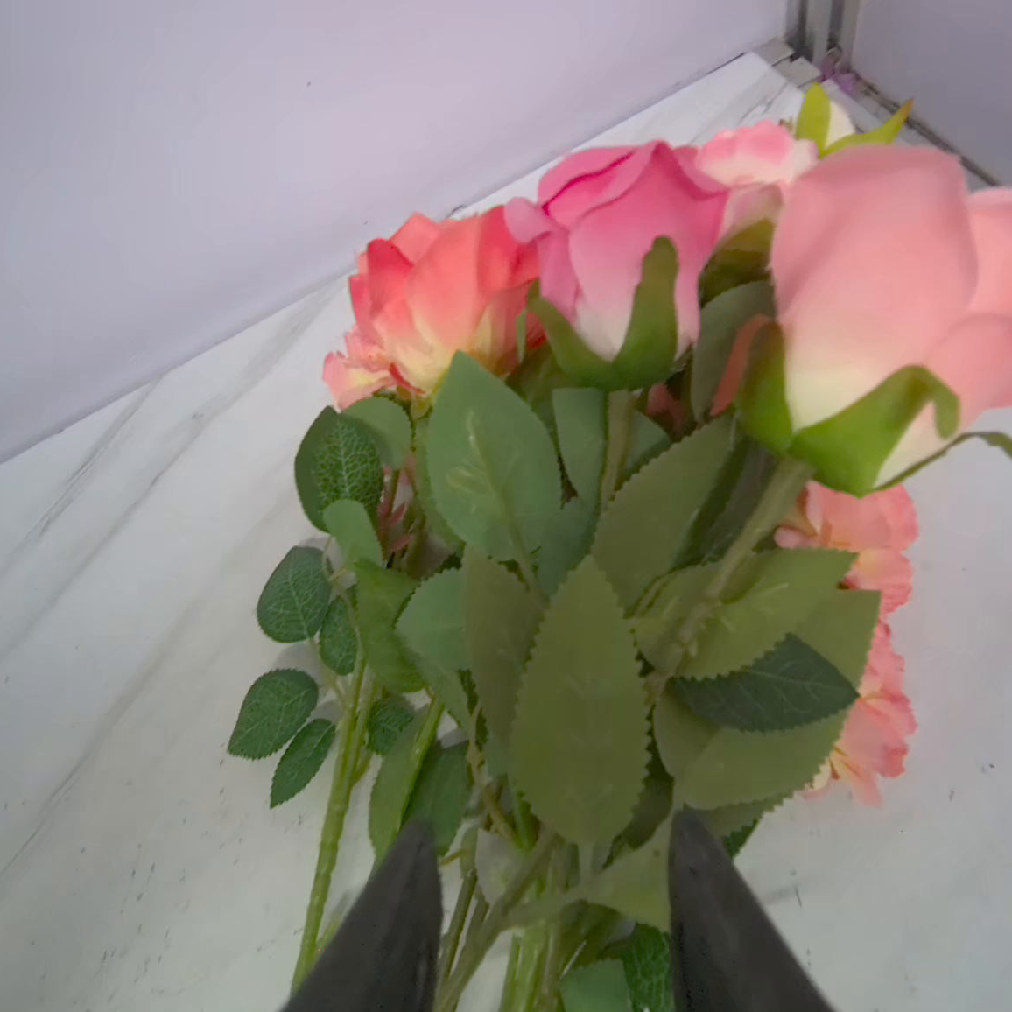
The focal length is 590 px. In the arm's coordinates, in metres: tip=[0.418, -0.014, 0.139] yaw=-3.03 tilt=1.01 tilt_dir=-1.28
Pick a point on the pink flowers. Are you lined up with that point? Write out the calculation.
Pink flowers: pixel (872, 272)
Spot straight below the gripper: (608, 861)
Error right in the picture ≈ 0.070 m
Error up in the picture ≈ 0.098 m
Picture right, in the arm's axes = (cos(yaw), sin(yaw)) = (cos(-3.03), sin(-3.03)) = (-0.994, -0.111)
Picture up, in the arm's axes = (-sin(yaw), cos(yaw)) = (0.111, -0.994)
Move = error right * picture right + error up * picture up = 0.070 * (-0.994, -0.111) + 0.098 * (0.111, -0.994) = (-0.059, -0.105) m
New position = tip + move = (0.418, -0.014) + (-0.059, -0.105) = (0.359, -0.119) m
Length of the move = sqrt((-0.059)^2 + (-0.105)^2) = 0.120 m
Lined up (within 0.02 m)? 0.120 >= 0.02, so no
